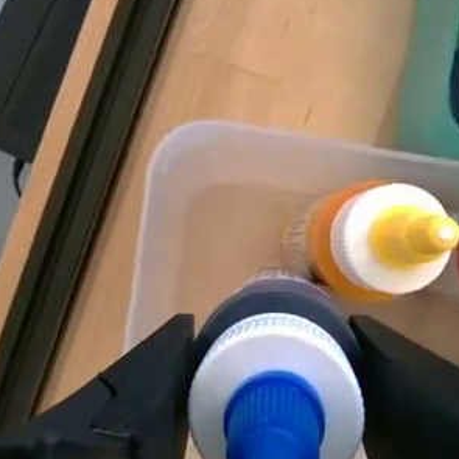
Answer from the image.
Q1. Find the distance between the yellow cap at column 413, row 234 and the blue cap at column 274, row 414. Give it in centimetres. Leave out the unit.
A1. 5.6

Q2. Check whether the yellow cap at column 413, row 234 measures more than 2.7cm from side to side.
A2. nope

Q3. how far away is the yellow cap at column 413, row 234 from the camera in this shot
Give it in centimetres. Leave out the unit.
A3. 10.7

